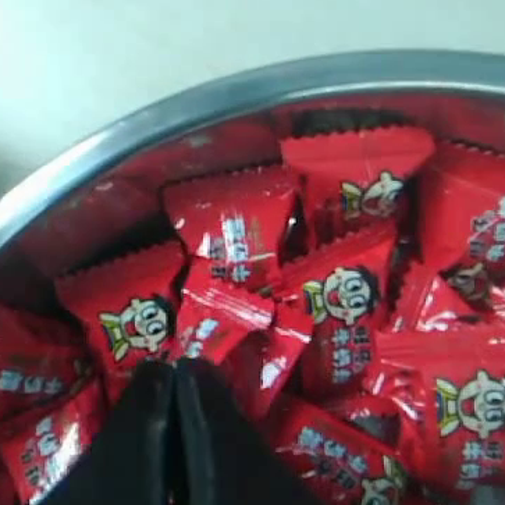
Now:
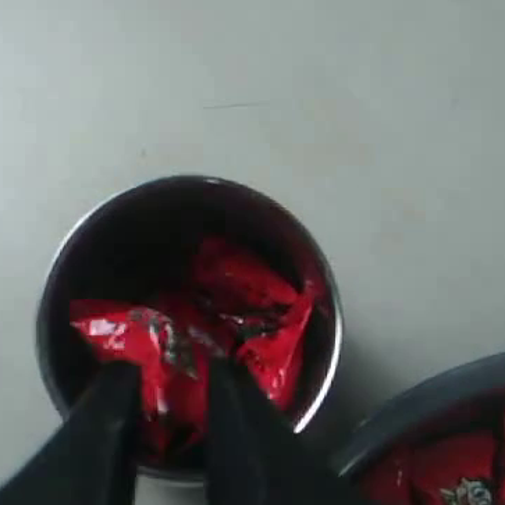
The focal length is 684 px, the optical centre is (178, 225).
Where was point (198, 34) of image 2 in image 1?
out of view
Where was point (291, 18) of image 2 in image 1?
out of view
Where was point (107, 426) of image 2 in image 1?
on the gripper
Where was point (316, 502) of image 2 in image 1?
on the gripper
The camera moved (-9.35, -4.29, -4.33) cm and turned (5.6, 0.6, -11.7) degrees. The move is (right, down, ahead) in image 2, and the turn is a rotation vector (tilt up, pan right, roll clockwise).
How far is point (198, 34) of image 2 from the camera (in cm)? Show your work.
Same point in image 1: out of view, so can't triangulate
Estimated depth ≈ 24.9 cm
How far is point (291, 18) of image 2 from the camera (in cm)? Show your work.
Same point in image 1: out of view, so can't triangulate
Estimated depth ≈ 24.8 cm
